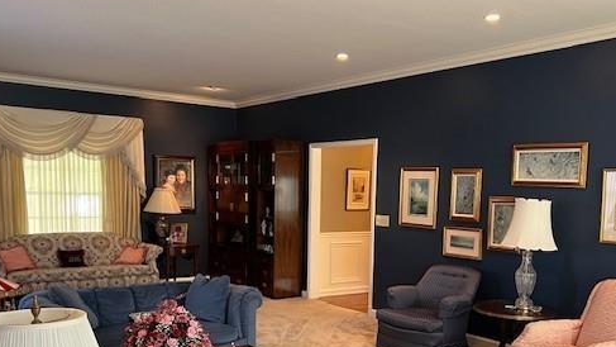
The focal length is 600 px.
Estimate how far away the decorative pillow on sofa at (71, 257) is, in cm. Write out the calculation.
Edges: (57, 258), (84, 257)
Physical span ≈ 34.4 cm
Span in the image = √((84 − 57)² + (258 − 257)²) = 27 px
Distance = focal length × physical span ÷ span in the image = 600 × 34.4 ÷ 27 = 764.4 cm
